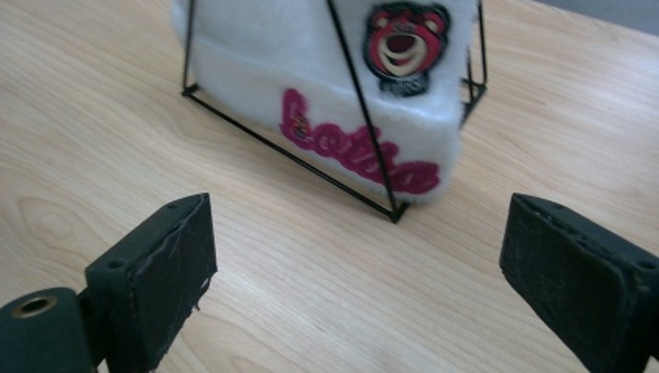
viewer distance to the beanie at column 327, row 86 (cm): 17.6
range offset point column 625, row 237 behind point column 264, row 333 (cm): 4.1
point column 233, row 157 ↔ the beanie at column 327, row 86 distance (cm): 9.0
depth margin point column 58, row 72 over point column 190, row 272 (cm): 19.5
